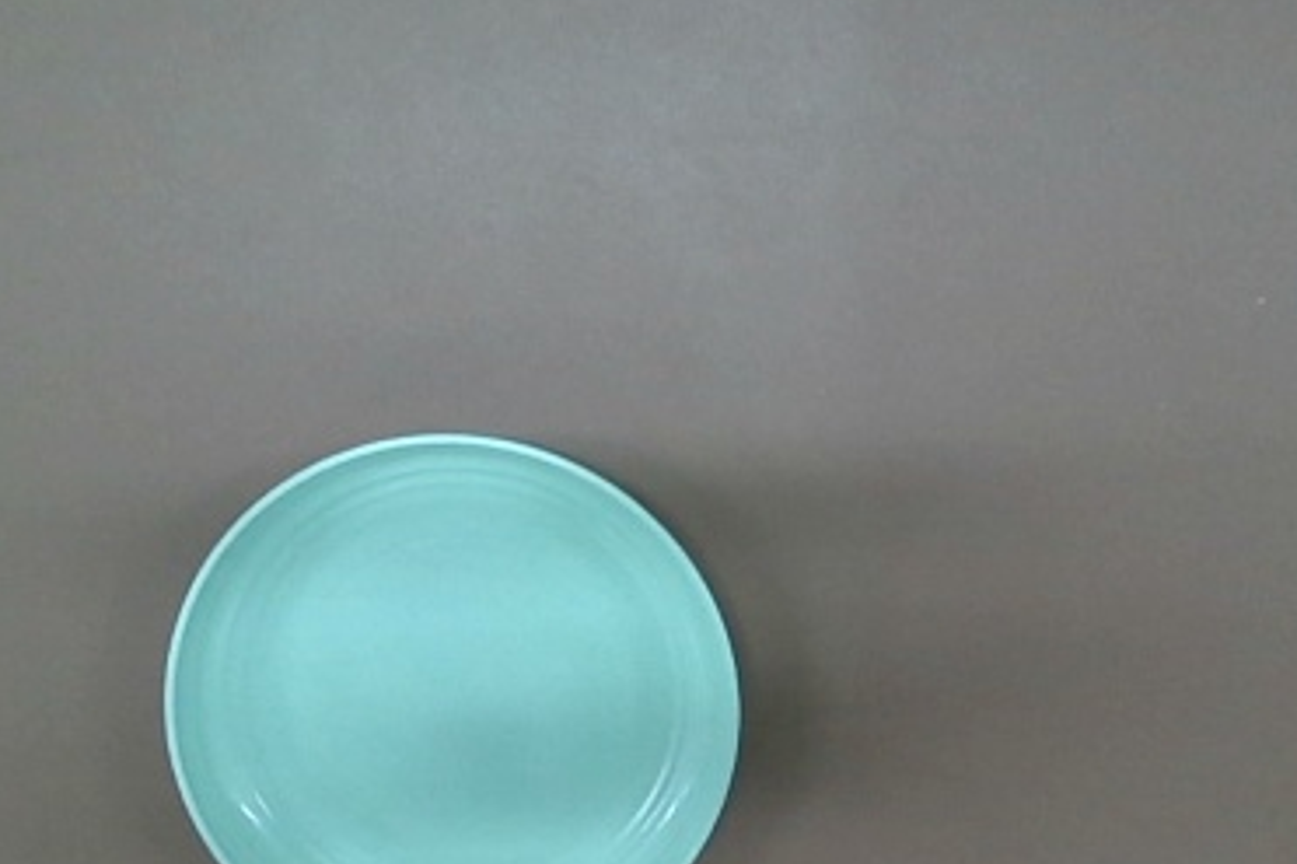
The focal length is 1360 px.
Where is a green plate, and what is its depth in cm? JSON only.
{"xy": [459, 704], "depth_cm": 48.9}
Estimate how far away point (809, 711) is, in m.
0.500
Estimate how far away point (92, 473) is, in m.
0.474
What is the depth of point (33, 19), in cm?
44.5
